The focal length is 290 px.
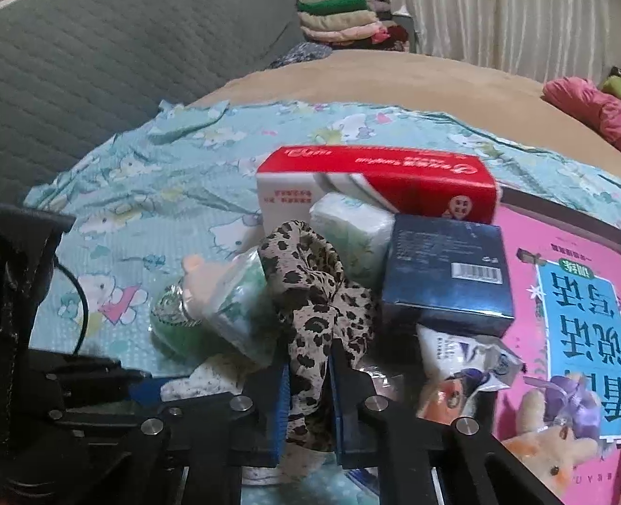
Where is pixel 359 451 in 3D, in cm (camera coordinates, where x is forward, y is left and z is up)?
(6.2, -1.3, -5.1)

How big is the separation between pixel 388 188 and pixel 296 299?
10.9 cm

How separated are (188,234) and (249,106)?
1.455 feet

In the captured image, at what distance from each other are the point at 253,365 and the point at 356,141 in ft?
1.21

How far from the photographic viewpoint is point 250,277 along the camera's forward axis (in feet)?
0.51

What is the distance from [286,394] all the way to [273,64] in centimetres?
142.5

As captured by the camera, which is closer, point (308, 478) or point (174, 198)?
point (308, 478)

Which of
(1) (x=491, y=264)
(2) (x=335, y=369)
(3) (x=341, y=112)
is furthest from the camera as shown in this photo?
(3) (x=341, y=112)

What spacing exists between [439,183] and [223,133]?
17.81 inches

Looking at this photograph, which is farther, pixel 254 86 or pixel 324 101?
pixel 254 86

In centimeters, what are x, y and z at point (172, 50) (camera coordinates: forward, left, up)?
(68.0, 42.7, 64.0)

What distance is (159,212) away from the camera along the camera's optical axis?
33.7cm

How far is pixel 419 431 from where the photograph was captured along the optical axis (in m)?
0.06

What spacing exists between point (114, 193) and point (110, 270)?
175 millimetres

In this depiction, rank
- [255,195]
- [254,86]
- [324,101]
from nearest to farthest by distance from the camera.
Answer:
[255,195] < [324,101] < [254,86]

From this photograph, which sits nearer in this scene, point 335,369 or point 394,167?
point 335,369

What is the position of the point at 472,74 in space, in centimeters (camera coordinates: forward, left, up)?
(94.1, -68.7, 77.5)

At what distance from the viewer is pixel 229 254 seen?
265 millimetres

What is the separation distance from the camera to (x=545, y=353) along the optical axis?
153 millimetres

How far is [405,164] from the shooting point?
0.20 meters

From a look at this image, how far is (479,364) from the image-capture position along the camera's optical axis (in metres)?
0.12

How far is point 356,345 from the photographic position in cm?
14.1

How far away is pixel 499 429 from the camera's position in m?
0.12
